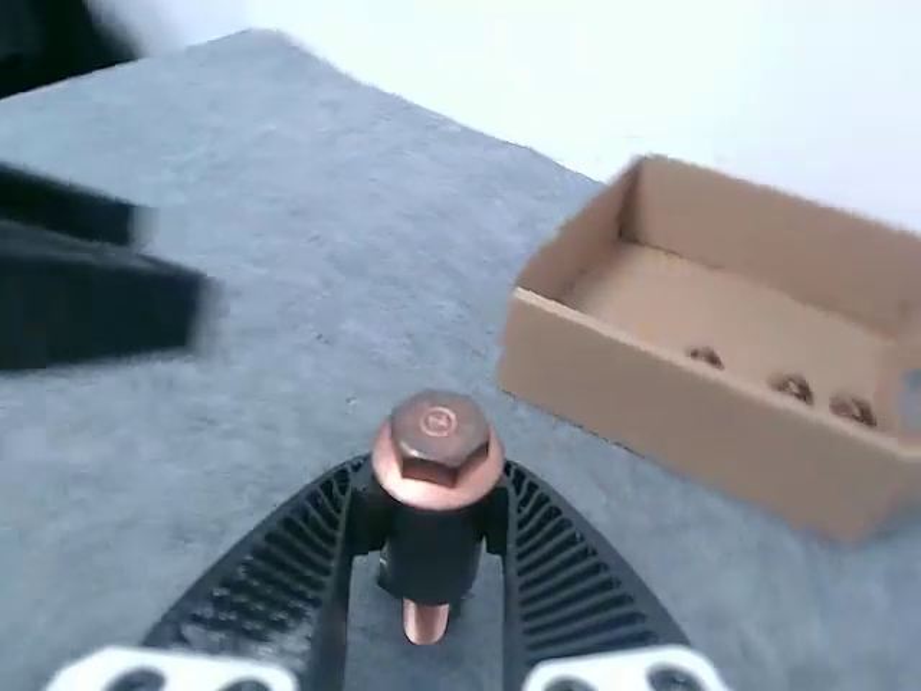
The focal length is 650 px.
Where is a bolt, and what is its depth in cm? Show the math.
Pixel: (439, 428)
Opposite edges: (393, 438), (490, 438)
Apparent size = 490 - 393 = 97 px
Actual size ~ 1.7 cm
Depth = focal length * actual size / apparent size = 650 * 1.7 / 97 = 11.4 cm
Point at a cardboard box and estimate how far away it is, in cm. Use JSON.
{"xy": [688, 262], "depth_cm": 44.3}
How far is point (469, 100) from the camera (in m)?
0.587
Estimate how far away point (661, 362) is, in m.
0.289
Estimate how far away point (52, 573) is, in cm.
26.0
